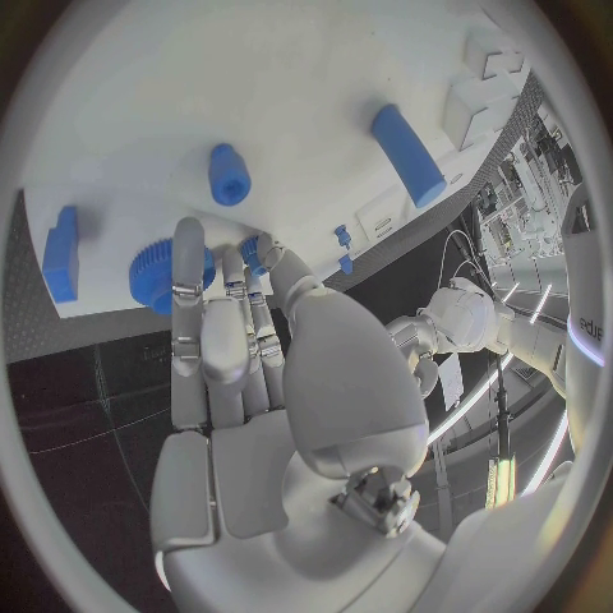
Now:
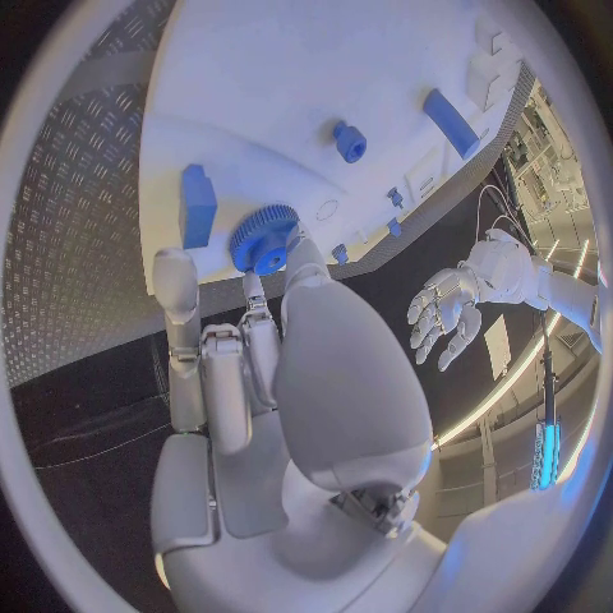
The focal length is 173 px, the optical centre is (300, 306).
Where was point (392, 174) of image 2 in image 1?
[337, 211]
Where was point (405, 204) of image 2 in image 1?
[354, 244]
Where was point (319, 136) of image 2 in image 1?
[200, 167]
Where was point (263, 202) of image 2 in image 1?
[158, 238]
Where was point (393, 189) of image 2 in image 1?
[342, 227]
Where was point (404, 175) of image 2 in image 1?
[354, 213]
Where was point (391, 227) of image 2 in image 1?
[343, 264]
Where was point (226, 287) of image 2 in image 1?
[145, 314]
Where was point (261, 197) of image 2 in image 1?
[152, 233]
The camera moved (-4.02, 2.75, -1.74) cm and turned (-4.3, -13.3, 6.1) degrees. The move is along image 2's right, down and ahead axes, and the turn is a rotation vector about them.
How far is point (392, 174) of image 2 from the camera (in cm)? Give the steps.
Same point in image 1: (337, 211)
Lens distortion: too large to triangulate
Depth by eye ≈ 14.9 cm
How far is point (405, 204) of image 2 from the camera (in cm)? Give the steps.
Same point in image 1: (354, 244)
Lens distortion: too large to triangulate
Depth by eye ≈ 23.8 cm
